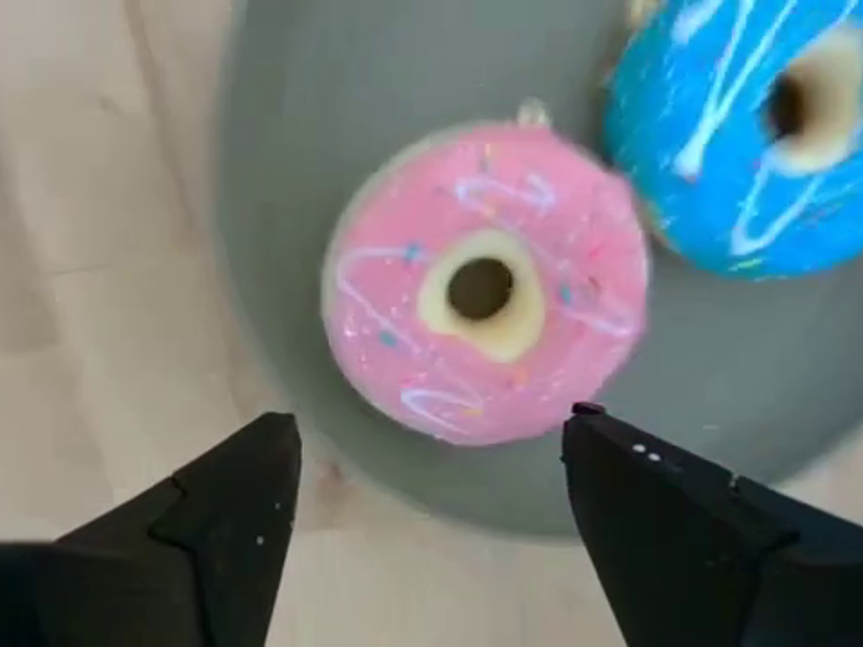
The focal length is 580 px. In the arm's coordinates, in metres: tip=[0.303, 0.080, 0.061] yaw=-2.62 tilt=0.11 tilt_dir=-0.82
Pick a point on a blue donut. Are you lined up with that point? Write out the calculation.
Blue donut: at (777, 126)
Going straight down, the gripper lands at: (424, 374)
Error right in the picture ≈ 0.078 m
Error up in the picture ≈ 0.058 m
Picture right, in the arm's axes = (cos(yaw), sin(yaw)) = (cos(-2.62), sin(-2.62)) = (-0.867, -0.498)
Picture up, in the arm's axes = (-sin(yaw), cos(yaw)) = (0.498, -0.867)
Move = error right × picture right + error up × picture up = 0.078 × (-0.867, -0.498) + 0.058 × (0.498, -0.867) = (-0.039, -0.089) m
Goal = tip + move = (0.303, 0.080) + (-0.039, -0.089) = (0.264, -0.009) m
Length of the move = √((-0.039)² + (-0.089)²) = 0.097 m
Lined up (within 0.02 m)? 0.097 ≥ 0.02, so no
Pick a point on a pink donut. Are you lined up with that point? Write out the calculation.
Pink donut: at (484, 284)
Going straight down, the gripper lands at: (424, 374)
Error right in the picture ≈ 0.014 m
Error up in the picture ≈ 0.021 m
Picture right, in the arm's axes = (cos(yaw), sin(yaw)) = (cos(-2.62), sin(-2.62)) = (-0.867, -0.498)
Picture up, in the arm's axes = (-sin(yaw), cos(yaw)) = (0.498, -0.867)
Move = error right × picture right + error up × picture up = 0.014 × (-0.867, -0.498) + 0.021 × (0.498, -0.867) = (-0.002, -0.025) m
Goal = tip + move = (0.303, 0.080) + (-0.002, -0.025) = (0.301, 0.055) m
Length of the move = √((-0.002)² + (-0.025)²) = 0.025 m
Lined up (within 0.02 m)? 0.025 ≥ 0.02, so no
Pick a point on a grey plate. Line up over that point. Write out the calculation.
Grey plate: at (338, 108)
Going straight down, the gripper lands at: (424, 374)
Error right in the picture ≈ -0.023 m
Error up in the picture ≈ 0.063 m
Picture right, in the arm's axes = (cos(yaw), sin(yaw)) = (cos(-2.62), sin(-2.62)) = (-0.867, -0.498)
Picture up, in the arm's axes = (-sin(yaw), cos(yaw)) = (0.498, -0.867)
Move = error right × picture right + error up × picture up = -0.023 × (-0.867, -0.498) + 0.063 × (0.498, -0.867) = (0.051, -0.043) m
Goal = tip + move = (0.303, 0.080) + (0.051, -0.043) = (0.354, 0.037) m
Length of the move = √(0.051² + (-0.043)²) = 0.067 m
Lined up already (within 0.02 m)? 0.067 ≥ 0.02, so no
